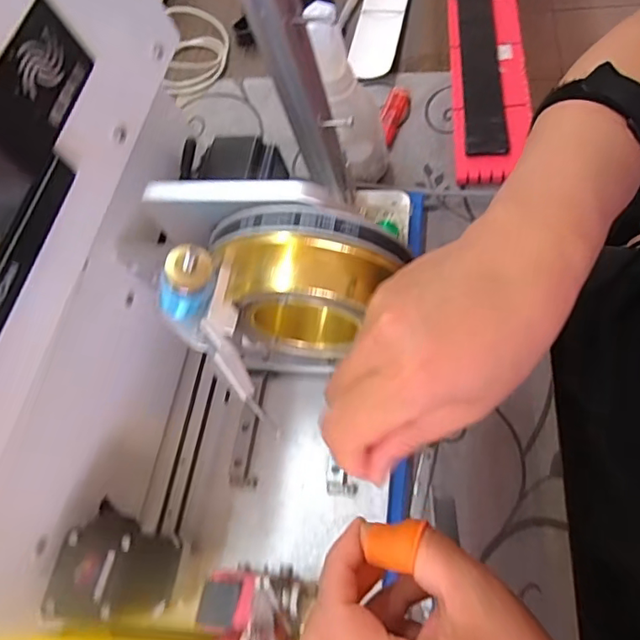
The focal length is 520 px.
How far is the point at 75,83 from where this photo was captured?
27.0 cm

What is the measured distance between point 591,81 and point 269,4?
0.620 ft

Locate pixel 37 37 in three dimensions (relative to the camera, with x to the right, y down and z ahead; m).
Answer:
(-0.127, -0.131, 0.250)

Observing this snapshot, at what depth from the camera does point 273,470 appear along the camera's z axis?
16.15 inches

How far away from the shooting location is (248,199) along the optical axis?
0.886 ft

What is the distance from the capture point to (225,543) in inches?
15.57

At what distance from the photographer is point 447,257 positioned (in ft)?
0.760

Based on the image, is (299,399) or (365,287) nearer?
(365,287)

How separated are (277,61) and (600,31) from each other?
1.494m

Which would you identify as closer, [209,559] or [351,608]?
[351,608]

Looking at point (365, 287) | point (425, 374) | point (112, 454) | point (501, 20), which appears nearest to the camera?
point (425, 374)

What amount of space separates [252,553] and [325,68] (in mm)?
353

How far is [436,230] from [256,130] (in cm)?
24.9

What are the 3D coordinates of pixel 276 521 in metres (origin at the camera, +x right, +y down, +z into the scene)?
(-0.026, 0.138, 0.396)

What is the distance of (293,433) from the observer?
415 millimetres

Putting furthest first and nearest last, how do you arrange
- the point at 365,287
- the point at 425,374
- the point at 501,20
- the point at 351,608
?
the point at 501,20 → the point at 365,287 → the point at 351,608 → the point at 425,374

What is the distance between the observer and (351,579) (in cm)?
24.3

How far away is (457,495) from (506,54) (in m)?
0.457

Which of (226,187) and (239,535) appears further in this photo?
(239,535)

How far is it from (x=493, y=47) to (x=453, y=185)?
0.622 feet

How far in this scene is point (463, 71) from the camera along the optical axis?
1.717 ft

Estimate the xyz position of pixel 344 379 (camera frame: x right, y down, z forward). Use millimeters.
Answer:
(12, 25, 233)

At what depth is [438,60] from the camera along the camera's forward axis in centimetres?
54.9
